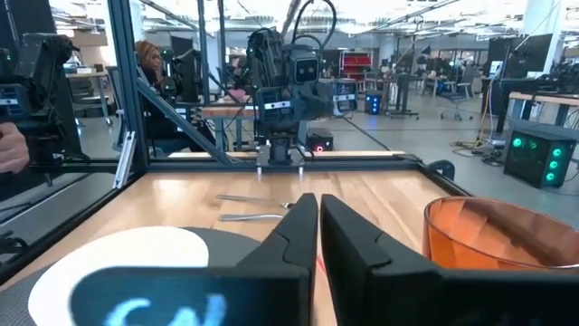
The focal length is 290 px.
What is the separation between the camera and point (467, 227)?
9.41 inches

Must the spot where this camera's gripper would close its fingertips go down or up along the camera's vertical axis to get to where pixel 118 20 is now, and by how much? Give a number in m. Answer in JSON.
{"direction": "up", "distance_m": 0.357}

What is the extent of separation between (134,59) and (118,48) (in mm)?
41

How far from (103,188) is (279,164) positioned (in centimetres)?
44.2

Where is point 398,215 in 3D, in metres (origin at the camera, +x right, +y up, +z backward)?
(0.203, -0.099, -0.545)

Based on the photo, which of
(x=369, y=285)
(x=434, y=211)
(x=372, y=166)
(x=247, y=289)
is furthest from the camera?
(x=372, y=166)

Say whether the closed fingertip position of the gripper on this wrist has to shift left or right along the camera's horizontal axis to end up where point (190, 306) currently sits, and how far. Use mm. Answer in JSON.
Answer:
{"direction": "left", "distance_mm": 23}

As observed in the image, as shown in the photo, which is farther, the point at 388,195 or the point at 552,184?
the point at 552,184

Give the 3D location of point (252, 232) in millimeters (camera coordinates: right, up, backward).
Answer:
(-62, -118, -500)

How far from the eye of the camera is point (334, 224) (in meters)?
0.082

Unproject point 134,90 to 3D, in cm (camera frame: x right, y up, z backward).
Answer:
(-39.4, 18.4, -74.2)

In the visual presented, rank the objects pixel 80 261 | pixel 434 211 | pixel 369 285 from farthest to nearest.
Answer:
pixel 80 261, pixel 434 211, pixel 369 285

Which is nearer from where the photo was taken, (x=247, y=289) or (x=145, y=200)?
(x=247, y=289)

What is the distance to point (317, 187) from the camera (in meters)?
0.697

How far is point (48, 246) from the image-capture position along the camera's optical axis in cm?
46.6

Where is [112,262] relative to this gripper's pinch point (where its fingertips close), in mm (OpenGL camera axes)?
(-211, -94, -221)

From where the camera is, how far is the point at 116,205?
0.623 m

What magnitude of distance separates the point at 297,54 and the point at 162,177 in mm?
492

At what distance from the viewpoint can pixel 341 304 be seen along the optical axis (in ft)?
0.251

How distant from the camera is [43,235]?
47.7 centimetres

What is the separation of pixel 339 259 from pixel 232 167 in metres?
0.771

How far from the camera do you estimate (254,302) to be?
36mm

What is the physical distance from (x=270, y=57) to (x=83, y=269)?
0.474 meters

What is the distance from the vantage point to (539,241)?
0.212 m

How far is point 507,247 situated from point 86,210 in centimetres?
66.8

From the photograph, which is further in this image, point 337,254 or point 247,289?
point 337,254

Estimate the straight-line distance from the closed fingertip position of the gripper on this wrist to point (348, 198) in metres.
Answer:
0.534
